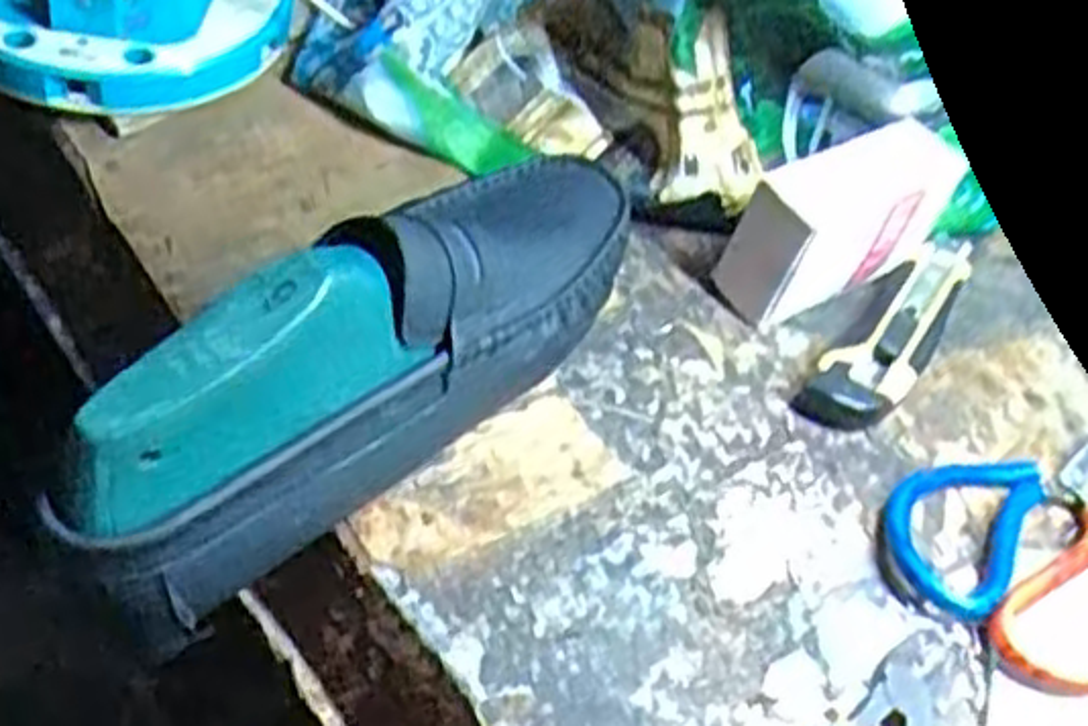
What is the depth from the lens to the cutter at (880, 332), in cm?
57.0
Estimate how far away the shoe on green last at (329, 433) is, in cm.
46.8
